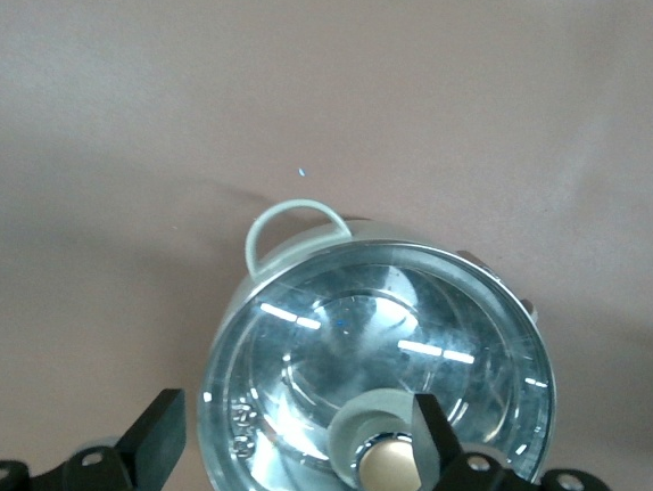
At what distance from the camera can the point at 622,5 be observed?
396 millimetres

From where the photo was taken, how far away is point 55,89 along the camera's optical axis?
381 mm

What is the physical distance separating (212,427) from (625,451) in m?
0.429

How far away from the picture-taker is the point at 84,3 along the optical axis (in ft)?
1.227

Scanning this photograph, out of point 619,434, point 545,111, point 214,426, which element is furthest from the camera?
point 619,434

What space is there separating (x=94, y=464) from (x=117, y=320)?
1.098 feet

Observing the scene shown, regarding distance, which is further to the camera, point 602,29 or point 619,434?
point 619,434

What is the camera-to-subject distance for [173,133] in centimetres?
39.0

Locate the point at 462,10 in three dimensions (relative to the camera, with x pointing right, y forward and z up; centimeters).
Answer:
(12.0, 39.0, 20.7)

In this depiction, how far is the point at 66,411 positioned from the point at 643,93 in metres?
0.619

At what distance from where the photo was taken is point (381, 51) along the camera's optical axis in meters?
0.391

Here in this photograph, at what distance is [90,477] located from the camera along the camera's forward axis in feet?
0.324

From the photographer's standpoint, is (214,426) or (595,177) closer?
(214,426)

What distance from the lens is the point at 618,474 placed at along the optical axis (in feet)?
1.483

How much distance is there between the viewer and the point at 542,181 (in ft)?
1.352

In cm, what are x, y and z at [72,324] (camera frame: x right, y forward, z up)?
(-23.7, 40.6, -7.3)

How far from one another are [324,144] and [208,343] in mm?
214
